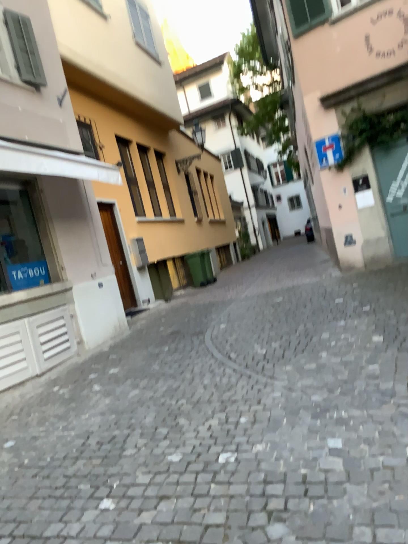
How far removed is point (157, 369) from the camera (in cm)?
461

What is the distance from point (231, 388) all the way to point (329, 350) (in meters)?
1.02

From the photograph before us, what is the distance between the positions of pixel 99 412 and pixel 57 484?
1.05 meters

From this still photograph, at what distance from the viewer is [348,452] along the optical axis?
2.52 metres

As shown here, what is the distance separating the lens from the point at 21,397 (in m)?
4.72

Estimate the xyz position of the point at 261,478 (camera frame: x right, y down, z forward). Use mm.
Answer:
(316, 1146, 2432)

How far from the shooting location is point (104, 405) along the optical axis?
397 centimetres

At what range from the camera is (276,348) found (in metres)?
4.61

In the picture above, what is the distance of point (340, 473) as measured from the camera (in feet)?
7.72

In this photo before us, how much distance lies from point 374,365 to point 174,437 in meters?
1.67

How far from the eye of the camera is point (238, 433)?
3.00 meters

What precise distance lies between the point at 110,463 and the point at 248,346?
86.4 inches

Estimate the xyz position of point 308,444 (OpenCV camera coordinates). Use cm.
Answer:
(63, 106, 269)

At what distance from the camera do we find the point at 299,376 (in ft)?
12.5

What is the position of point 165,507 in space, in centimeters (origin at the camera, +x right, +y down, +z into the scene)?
(-19, 122, 227)

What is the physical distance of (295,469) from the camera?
2463mm
